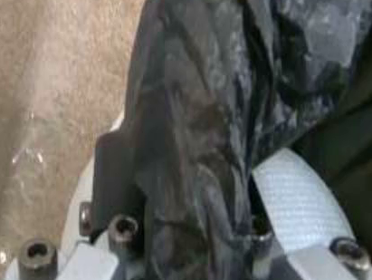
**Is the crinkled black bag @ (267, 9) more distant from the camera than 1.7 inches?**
yes

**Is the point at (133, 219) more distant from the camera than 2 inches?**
yes

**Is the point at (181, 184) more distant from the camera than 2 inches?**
yes

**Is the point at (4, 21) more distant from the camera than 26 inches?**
no

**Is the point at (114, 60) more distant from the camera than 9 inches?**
yes

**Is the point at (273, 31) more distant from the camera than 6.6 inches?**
no

